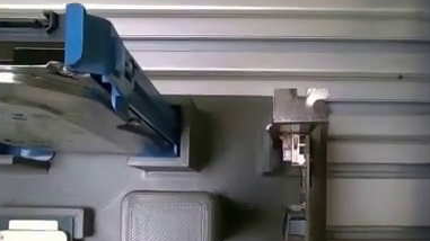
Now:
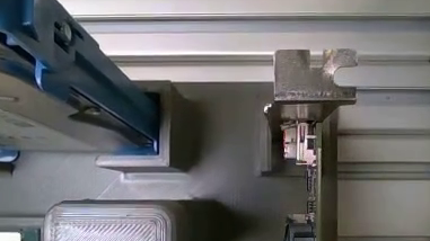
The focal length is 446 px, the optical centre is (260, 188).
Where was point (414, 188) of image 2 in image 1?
[387, 185]
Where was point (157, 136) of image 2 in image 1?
[178, 142]
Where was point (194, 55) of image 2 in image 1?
[203, 72]
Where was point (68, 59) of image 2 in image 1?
[131, 87]
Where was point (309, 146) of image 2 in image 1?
[301, 152]
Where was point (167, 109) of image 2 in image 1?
[187, 119]
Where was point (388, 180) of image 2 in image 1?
[365, 178]
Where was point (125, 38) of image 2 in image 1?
[144, 57]
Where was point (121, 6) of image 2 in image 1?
[140, 29]
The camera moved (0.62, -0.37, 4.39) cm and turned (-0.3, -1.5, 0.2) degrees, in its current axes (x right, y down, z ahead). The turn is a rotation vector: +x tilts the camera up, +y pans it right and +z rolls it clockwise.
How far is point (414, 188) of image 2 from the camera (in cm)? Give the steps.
Match in image 1: (387, 185)
Lens distortion: small
Corrected for the turn = (387, 185) rotated by (0.3, 1.5, -0.2) degrees = (400, 182)
Shift in x = 400 − 414 = -14 px
Pixels from centre = 400 − 260 = 140 px
Depth = (focal length × move right − pixels from centre × move ahead) / shift = (446 × 0.62 − 140 × 4.39) / (-14) = (276.52 − 614.6) / (-14) = -338.08 / (-14) = 24.1 cm
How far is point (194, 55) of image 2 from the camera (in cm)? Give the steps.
Match in image 1: (203, 72)
Lens distortion: small
Corrected for the turn = (203, 72) rotated by (0.3, 1.5, -0.2) degrees = (214, 70)
Shift in x = 214 − 194 = 20 px
Pixels from centre = 214 − 260 = -46 px
Depth = (focal length × move right − pixels from centre × move ahead) / shift = (446 × 0.62 − (-46) × 4.39) / 20 = (276.52 − (-201.94)) / 20 = 478.46 / 20 = 23.9 cm
